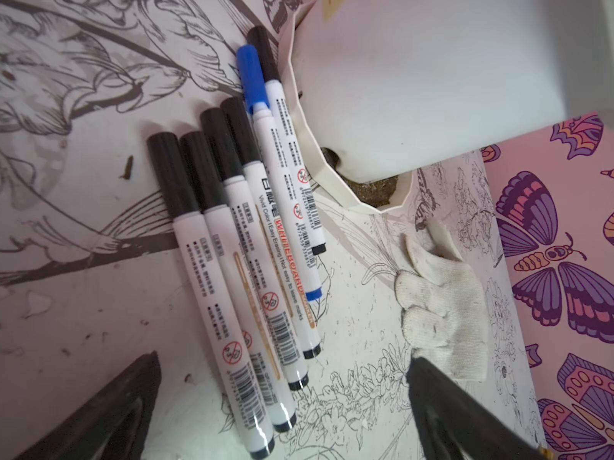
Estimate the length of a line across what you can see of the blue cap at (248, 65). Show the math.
True size ≈ 3.5 cm
Opposite edges: (244, 45), (257, 103)
Size in the image = sqrt((257 - 244)^2 + (103 - 45)^2) = 59 px
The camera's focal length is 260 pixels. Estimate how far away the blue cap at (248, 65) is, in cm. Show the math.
Distance from the camera = focal length * true size / size in the image = 260 * 3.5 / 59 = 15.4 cm
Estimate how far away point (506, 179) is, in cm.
57.4
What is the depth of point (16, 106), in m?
0.090
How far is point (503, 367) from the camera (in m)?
0.382
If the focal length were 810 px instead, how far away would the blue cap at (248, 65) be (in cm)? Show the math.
Distance from the camera = focal length * true size / size in the image = 810 * 3.5 / 59 = 48.1 cm
